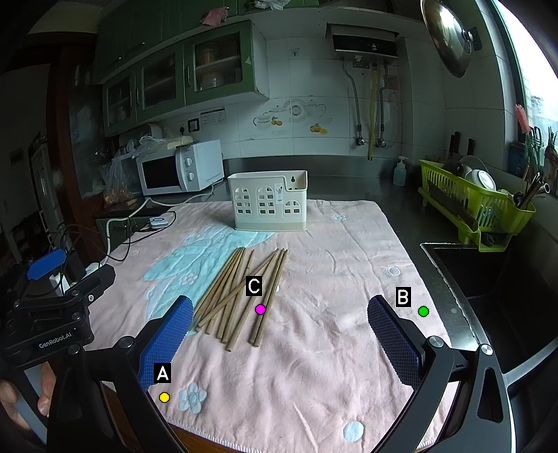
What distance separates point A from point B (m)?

About 0.387 meters

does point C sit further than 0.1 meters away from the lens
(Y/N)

Y

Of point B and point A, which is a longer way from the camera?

Point B

